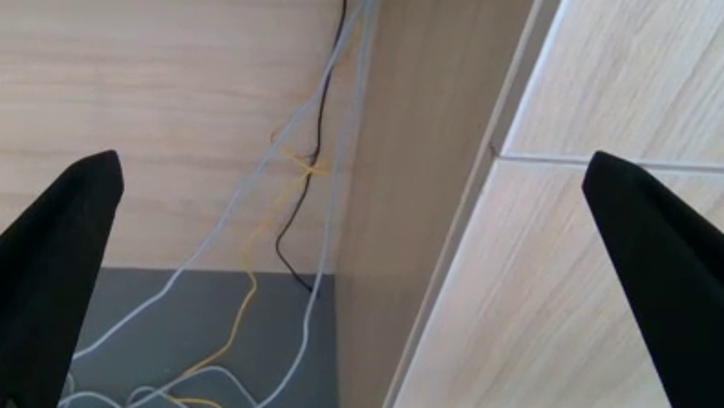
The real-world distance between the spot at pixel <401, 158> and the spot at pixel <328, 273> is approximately 64.2 cm.
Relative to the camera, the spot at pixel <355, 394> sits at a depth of 89.9 cm.
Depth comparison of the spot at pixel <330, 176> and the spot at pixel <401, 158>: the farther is the spot at pixel <330, 176>.
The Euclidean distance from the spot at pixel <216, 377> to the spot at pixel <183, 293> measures 19.3 cm.
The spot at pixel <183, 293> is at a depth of 120.6 cm.
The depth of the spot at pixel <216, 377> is 111.0 cm.
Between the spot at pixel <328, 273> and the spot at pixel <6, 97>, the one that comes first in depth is the spot at pixel <6, 97>.
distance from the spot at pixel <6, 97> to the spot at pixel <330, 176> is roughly 53.8 cm
